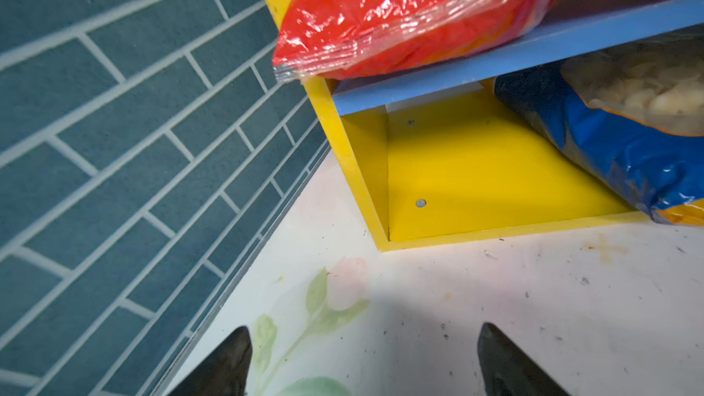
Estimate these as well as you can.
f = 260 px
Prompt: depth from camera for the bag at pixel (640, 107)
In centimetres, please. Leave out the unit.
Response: 19.1

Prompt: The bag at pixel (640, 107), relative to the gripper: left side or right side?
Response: right

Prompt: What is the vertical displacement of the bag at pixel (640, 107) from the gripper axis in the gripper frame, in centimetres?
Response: up: 5.0

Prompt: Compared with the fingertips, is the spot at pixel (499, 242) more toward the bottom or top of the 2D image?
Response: top

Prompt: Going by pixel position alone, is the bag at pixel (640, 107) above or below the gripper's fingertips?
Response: above

